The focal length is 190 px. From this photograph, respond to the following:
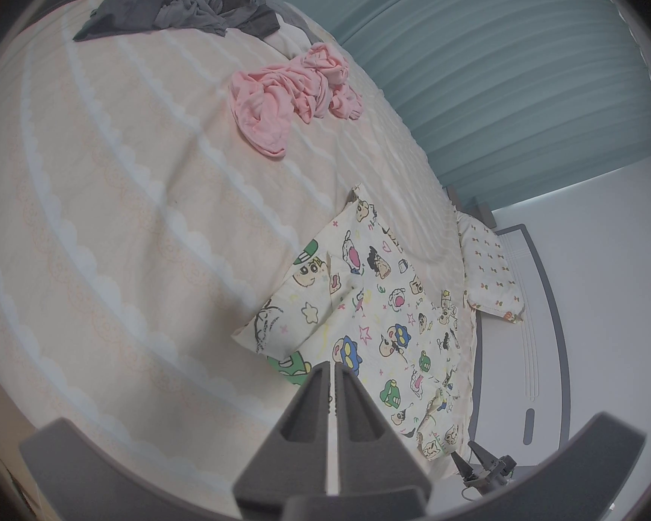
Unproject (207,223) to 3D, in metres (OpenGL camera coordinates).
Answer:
(-0.103, 0.032, -0.154)

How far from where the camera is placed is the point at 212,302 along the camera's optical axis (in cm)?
14.2

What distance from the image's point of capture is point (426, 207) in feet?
2.090

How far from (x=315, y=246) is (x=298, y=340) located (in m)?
0.106

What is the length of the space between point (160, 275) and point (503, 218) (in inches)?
73.74

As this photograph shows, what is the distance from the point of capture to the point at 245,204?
0.185 metres

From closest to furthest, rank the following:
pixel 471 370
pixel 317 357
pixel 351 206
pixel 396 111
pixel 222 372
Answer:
pixel 222 372
pixel 317 357
pixel 351 206
pixel 471 370
pixel 396 111

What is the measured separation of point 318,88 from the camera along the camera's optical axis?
0.884ft

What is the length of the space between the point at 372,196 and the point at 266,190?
0.222 meters

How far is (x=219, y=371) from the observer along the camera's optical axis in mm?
128

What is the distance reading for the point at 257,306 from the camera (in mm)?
169

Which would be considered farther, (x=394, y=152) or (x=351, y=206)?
(x=394, y=152)

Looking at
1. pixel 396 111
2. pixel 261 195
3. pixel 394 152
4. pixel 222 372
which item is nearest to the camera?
pixel 222 372

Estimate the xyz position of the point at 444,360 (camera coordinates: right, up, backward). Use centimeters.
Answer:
(29.4, -24.7, -40.0)

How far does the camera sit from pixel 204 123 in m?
0.168

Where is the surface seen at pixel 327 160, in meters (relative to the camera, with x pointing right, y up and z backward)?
(0.002, 0.155, -0.285)

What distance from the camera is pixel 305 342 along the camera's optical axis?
0.156 meters

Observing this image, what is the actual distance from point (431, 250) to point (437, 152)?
3.620ft

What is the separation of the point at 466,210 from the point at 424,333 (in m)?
1.512

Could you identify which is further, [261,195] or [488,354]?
[488,354]

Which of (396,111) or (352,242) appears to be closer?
(352,242)

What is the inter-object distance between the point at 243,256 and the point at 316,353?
108 mm

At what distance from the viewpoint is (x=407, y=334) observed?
310 millimetres
